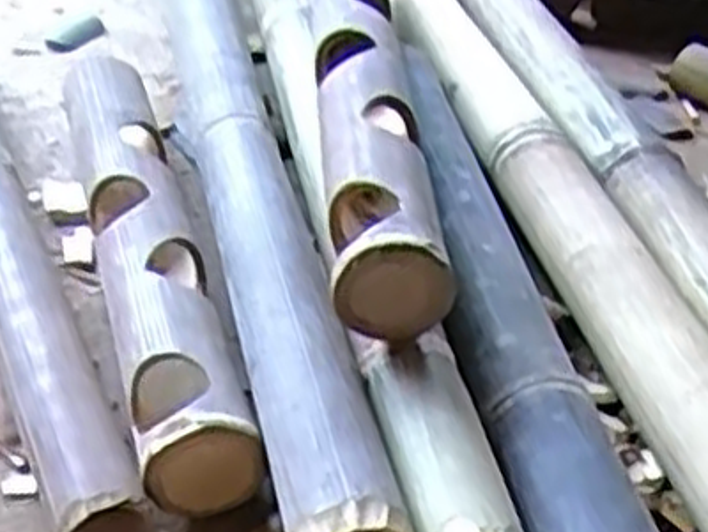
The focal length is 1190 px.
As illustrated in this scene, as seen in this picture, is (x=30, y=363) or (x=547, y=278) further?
(x=547, y=278)

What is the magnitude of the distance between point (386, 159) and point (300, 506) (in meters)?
0.266

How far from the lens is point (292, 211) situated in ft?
2.898

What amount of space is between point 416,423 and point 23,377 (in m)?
0.257

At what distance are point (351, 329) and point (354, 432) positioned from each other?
9.7 cm

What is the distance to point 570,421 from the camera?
2.320 feet

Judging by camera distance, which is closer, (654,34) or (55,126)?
(55,126)

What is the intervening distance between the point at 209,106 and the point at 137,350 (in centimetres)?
29.7

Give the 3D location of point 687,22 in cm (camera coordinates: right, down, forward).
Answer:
(37.9, -27.7, 134.8)

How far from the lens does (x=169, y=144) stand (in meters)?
1.041

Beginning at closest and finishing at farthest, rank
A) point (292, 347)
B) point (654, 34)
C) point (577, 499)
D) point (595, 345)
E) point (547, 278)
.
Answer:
1. point (577, 499)
2. point (292, 347)
3. point (595, 345)
4. point (547, 278)
5. point (654, 34)

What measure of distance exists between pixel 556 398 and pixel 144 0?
0.748m

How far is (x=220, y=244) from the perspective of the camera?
858 mm

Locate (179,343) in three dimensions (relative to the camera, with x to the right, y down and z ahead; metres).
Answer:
(-0.110, 0.050, 0.754)

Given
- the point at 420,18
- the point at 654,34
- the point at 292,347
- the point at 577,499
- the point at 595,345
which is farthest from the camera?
the point at 654,34

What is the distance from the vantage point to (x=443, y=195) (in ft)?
2.870

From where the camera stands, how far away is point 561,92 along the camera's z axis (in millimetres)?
1044

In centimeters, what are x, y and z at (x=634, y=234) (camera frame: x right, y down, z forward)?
(20.8, -2.4, 87.6)

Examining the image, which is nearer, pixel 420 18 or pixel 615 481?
pixel 615 481

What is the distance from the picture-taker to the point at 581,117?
101.0cm

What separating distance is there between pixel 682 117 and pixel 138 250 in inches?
22.77

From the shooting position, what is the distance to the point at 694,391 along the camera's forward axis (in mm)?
721

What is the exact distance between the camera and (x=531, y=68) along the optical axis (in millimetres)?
1107
